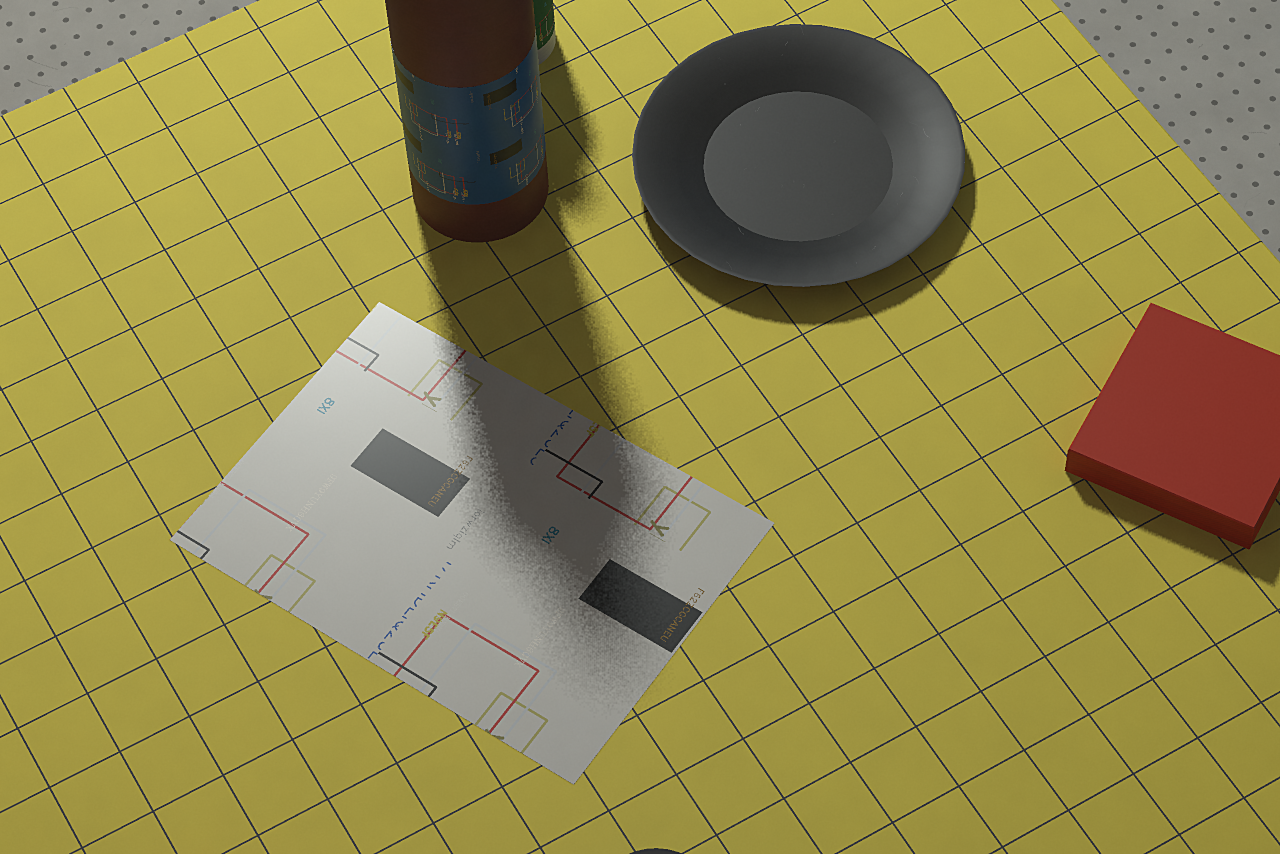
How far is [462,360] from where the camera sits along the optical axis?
2.016 m

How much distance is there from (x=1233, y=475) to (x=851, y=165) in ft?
1.096

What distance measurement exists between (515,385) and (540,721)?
0.773ft

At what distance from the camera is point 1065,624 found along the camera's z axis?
1.901 metres

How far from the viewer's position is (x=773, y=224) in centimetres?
206.2

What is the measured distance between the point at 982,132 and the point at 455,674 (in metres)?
0.515

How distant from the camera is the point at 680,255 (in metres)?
2.056

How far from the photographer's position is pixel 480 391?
6.571 ft

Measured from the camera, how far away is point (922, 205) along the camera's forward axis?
2.056m

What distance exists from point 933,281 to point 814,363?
0.098m

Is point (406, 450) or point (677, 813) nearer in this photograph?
point (677, 813)

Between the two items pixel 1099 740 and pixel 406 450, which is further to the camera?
pixel 406 450

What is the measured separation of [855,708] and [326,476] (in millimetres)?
356

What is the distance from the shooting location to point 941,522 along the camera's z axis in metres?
1.942

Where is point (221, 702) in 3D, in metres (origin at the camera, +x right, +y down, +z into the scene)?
(-0.244, 0.160, 1.888)

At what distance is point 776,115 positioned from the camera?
6.925 ft

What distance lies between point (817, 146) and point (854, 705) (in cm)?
40.7

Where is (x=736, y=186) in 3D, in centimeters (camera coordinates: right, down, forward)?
(6.2, -15.4, 208.0)

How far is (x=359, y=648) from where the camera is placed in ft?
6.250

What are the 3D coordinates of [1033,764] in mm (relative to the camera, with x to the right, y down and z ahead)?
(225, 193, 1851)
